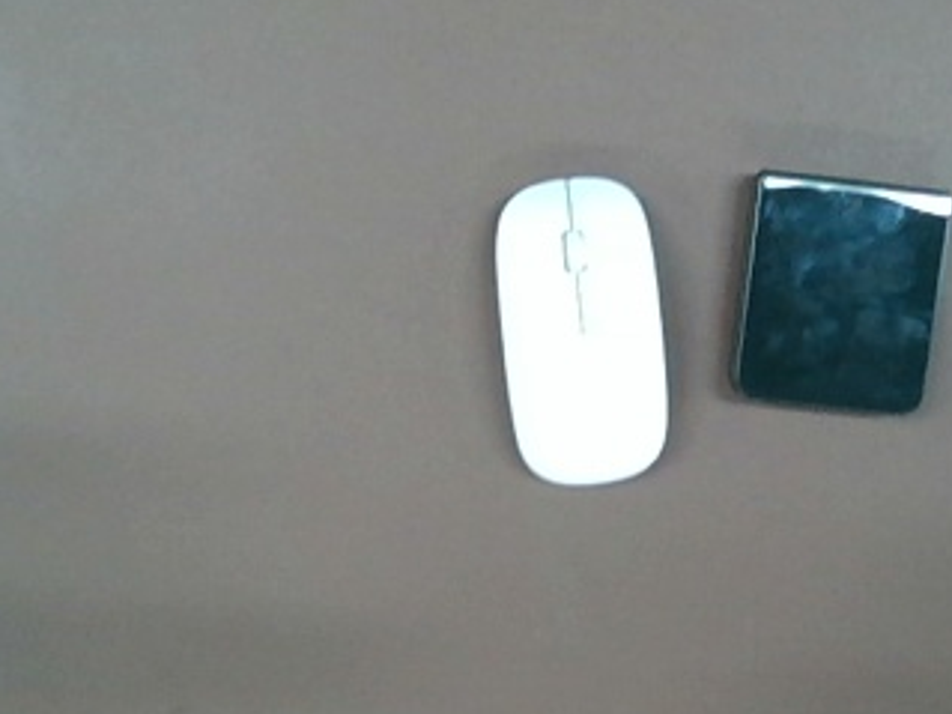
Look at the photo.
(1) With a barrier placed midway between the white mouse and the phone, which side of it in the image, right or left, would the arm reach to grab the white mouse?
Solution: Left
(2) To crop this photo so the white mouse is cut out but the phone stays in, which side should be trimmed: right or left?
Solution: Left
